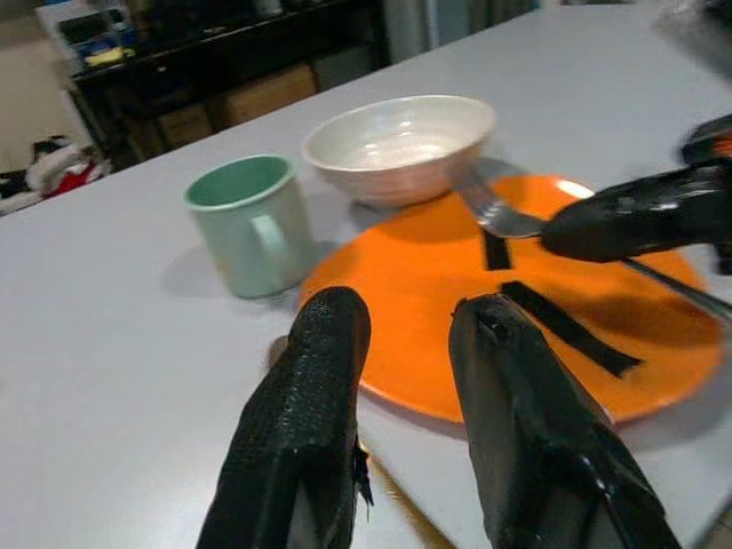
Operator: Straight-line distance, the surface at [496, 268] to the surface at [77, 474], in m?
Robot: Approximately 0.273 metres
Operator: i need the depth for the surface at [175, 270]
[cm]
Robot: Approximately 39.1 centimetres
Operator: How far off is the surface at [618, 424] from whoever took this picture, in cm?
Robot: Approximately 21.4 centimetres
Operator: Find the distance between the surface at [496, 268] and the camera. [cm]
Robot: Approximately 31.1 centimetres
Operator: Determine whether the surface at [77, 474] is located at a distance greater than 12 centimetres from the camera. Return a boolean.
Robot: True
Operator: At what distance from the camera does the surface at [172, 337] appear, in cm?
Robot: Approximately 32.3 centimetres
